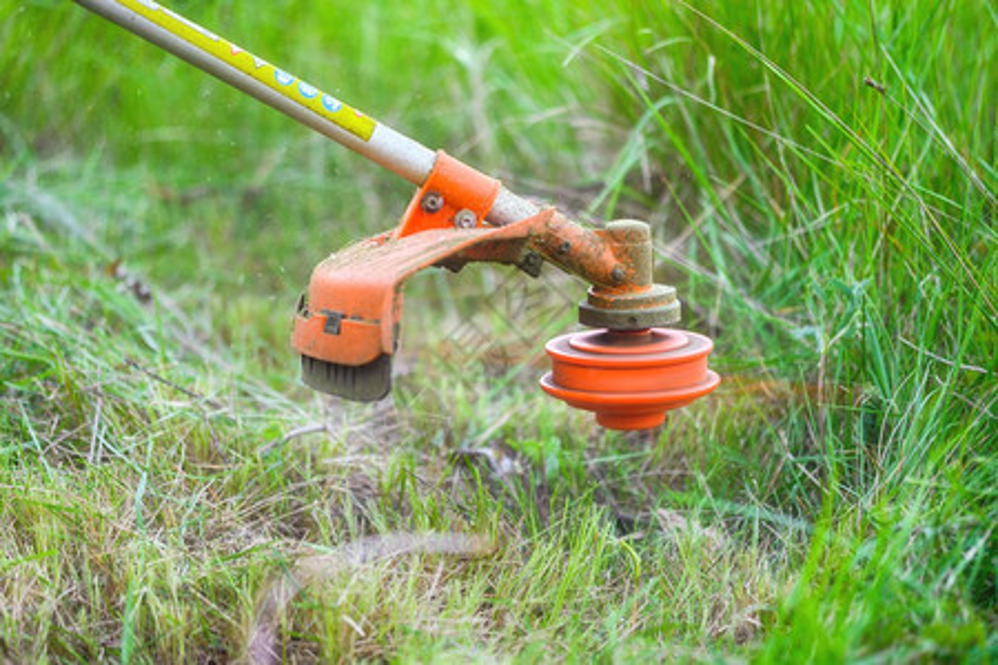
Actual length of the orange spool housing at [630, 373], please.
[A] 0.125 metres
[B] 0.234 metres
[A] 0.125 metres
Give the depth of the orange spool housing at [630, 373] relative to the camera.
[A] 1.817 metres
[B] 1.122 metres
[B] 1.122 metres
